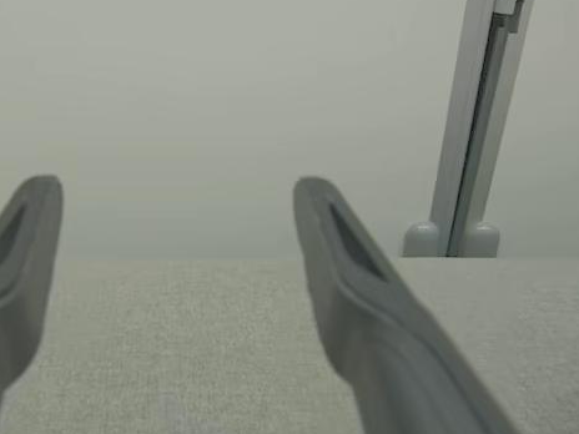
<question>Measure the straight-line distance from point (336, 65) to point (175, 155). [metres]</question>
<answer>0.203</answer>
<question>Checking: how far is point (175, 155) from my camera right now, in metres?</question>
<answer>0.682</answer>
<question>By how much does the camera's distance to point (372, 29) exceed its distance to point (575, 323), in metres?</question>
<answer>0.249</answer>
